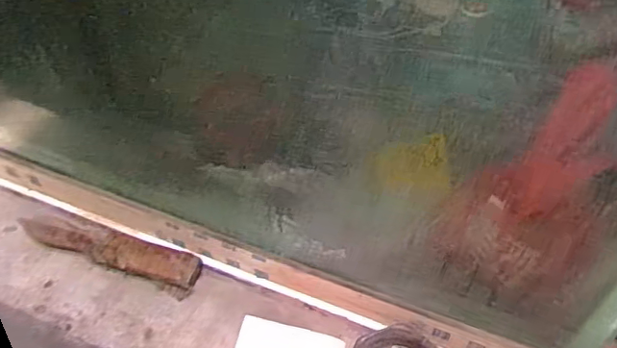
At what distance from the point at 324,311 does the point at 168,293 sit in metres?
0.191

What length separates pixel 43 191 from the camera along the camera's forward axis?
77.0 centimetres

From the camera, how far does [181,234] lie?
68.8cm

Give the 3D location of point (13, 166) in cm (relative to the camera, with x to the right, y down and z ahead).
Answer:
(-39.5, -1.0, 74.9)

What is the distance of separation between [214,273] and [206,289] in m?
0.022

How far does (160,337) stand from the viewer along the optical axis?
64.7 cm

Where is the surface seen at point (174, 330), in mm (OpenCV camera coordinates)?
(-156, 182, 651)

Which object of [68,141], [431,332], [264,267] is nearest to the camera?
[431,332]

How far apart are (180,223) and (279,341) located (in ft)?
0.613

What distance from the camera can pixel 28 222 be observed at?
732 mm

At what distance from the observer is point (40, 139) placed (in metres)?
0.793

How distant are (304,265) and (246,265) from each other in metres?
0.083

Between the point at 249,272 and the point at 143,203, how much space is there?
0.155m

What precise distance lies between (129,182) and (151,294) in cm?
14.0

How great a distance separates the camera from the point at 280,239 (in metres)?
0.604

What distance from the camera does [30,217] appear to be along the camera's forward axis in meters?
0.743

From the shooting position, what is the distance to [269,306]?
0.651 m

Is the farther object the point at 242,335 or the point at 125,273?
the point at 125,273

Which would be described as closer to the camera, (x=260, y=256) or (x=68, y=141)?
(x=260, y=256)

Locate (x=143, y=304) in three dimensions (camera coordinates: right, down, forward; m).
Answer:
(-0.200, 0.158, 0.678)

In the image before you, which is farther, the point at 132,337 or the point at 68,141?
the point at 68,141

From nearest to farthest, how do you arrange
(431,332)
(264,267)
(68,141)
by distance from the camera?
(431,332), (264,267), (68,141)

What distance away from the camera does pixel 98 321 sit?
0.659 meters
